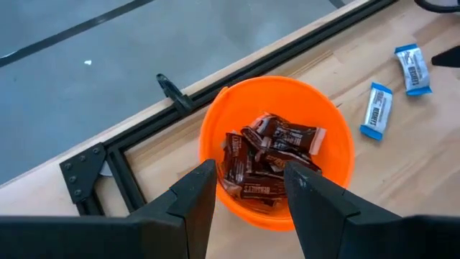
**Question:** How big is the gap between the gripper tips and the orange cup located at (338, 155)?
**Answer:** Something like 16.3 centimetres.

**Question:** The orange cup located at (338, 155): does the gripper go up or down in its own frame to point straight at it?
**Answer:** Shift down.

